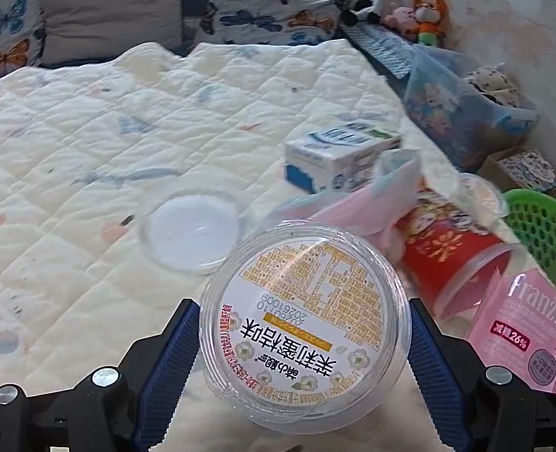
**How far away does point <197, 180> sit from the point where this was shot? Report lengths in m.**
0.333m

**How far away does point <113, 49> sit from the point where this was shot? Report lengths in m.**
1.218m

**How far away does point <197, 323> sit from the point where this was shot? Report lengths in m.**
0.115m

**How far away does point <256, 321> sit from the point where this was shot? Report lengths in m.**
0.114m

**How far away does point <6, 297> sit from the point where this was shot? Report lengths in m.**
0.216m

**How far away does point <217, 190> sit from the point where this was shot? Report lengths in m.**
0.328m

